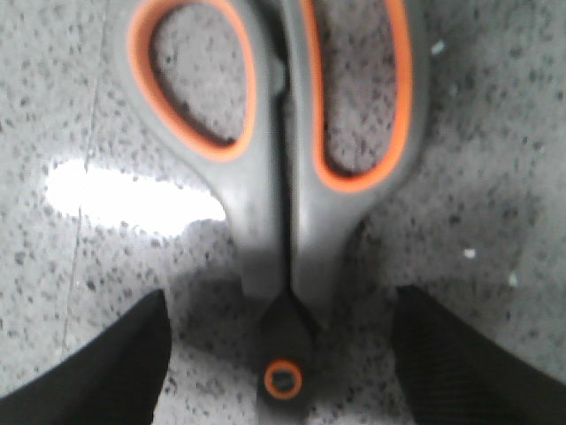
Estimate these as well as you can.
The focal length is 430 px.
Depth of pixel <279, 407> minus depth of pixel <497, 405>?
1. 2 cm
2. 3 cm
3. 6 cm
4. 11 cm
3
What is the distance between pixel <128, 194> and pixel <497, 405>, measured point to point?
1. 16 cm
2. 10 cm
2
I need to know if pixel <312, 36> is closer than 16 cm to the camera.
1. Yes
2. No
1
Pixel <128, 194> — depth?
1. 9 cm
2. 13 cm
2
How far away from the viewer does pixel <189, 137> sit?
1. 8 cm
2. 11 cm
2
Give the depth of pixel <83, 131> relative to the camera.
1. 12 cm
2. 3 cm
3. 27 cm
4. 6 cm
1
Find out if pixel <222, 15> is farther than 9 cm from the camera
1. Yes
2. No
1
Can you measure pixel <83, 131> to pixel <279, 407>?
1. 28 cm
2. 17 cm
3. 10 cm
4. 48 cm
3
